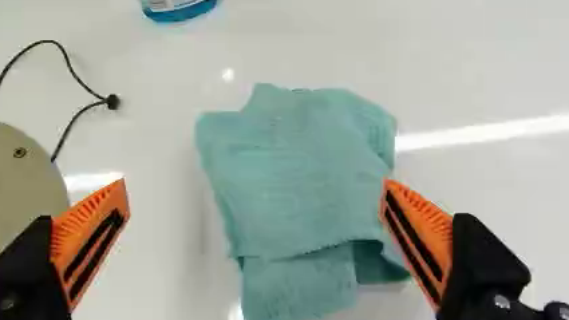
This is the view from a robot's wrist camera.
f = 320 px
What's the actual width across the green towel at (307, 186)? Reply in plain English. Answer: The green towel at (307, 186) is approximately 13.0 centimetres in width.
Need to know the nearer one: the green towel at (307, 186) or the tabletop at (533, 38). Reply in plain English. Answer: Depth-wise, of the green towel at (307, 186) and the tabletop at (533, 38), the nearer is the green towel.
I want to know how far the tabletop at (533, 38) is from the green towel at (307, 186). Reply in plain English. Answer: From the tabletop at (533, 38) to the green towel at (307, 186) it is 35.4 centimetres.
